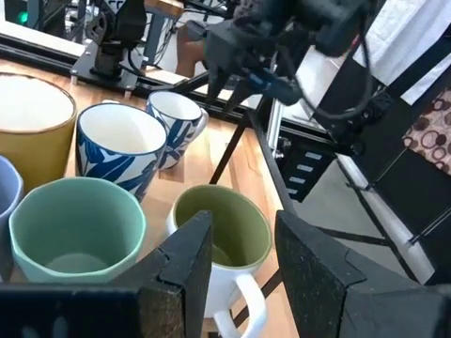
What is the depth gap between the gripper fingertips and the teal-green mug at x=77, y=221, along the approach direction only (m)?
~0.135 metres.
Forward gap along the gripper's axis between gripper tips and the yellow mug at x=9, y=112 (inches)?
~6.7 inches.
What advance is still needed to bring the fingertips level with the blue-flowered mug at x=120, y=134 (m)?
~0.183 metres.
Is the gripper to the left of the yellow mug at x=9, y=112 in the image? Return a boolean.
False
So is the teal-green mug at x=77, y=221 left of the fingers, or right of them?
Left.
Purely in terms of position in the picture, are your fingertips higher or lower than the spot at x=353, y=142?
Lower.
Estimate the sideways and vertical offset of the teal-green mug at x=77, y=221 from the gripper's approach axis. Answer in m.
Left 0.134 metres, then down 0.075 metres.
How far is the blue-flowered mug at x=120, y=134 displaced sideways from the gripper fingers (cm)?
Left 10.4 centimetres.
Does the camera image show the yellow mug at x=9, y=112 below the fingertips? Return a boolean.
False.
